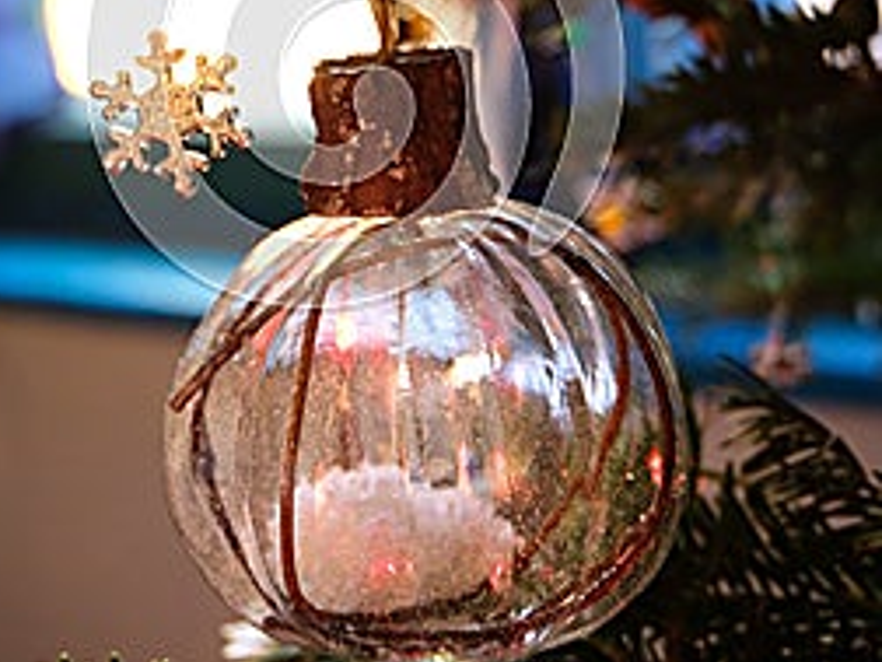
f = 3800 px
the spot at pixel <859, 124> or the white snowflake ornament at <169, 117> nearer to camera the white snowflake ornament at <169, 117>
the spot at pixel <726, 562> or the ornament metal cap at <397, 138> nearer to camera the ornament metal cap at <397, 138>
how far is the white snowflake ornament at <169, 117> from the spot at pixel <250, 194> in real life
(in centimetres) ~1.9 cm
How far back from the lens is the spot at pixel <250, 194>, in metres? ~0.594 m
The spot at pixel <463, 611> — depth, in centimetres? ~59.5 cm
